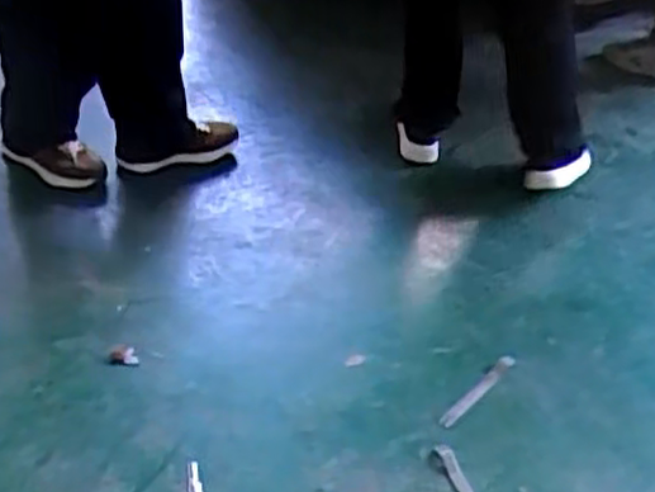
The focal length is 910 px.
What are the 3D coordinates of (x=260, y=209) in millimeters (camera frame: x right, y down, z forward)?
(-147, -80, 2040)

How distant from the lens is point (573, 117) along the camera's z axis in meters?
2.154

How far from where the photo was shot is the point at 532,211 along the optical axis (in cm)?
212.7

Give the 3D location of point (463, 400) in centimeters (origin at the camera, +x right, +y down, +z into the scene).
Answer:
(26.3, 29.8, 175.2)

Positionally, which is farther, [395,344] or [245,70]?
[245,70]

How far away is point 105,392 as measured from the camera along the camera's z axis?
1685 mm

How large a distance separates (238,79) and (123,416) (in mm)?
940

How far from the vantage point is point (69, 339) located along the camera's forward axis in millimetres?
1730

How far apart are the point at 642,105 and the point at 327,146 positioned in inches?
34.71

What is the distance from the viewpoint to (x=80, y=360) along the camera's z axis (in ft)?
5.595

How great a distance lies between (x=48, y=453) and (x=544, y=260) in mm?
1112

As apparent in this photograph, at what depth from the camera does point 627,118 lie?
2369 mm

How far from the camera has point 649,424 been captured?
1.675 meters

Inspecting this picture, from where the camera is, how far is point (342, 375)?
1756 millimetres

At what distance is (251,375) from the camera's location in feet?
5.719

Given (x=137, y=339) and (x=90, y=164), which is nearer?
(x=137, y=339)

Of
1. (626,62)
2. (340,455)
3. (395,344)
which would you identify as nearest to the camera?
(340,455)

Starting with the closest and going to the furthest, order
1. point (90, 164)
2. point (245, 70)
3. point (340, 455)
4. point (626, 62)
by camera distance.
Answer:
point (340, 455), point (90, 164), point (245, 70), point (626, 62)

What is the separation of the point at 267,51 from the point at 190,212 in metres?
0.582

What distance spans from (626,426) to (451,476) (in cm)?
35.4

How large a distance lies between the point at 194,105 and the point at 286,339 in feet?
2.111

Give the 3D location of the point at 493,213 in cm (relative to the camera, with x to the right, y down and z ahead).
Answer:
(39.2, -7.6, 213.3)

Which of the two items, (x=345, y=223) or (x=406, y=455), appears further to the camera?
(x=345, y=223)
